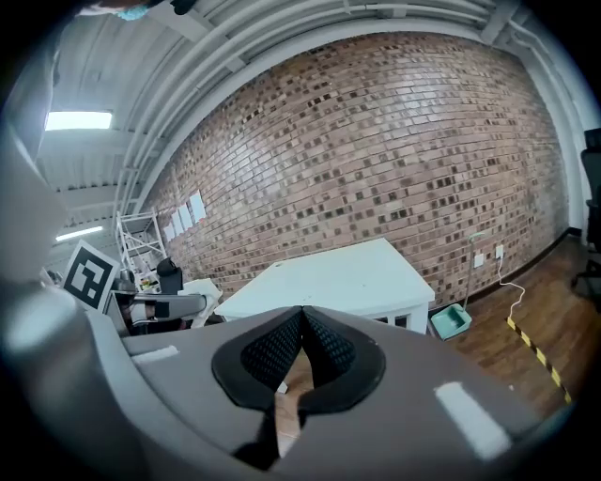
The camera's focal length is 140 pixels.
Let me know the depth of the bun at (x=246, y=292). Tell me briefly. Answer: There isn't a bun in this view.
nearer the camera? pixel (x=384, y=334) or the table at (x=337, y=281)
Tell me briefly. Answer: Should be pixel (x=384, y=334).
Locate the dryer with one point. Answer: I don't see any dryer in this image.
